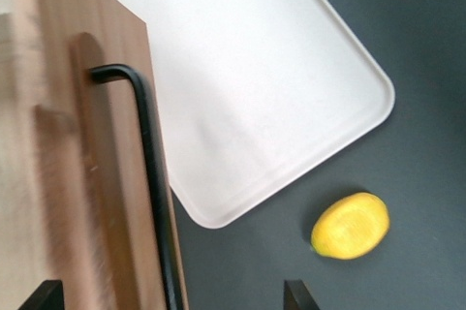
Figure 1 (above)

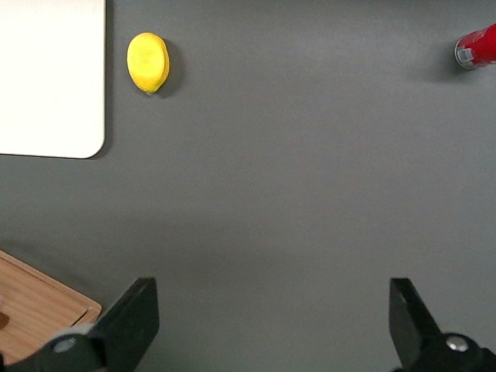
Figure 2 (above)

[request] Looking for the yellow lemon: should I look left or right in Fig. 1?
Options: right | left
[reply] right
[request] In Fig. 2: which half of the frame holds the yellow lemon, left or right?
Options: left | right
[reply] left
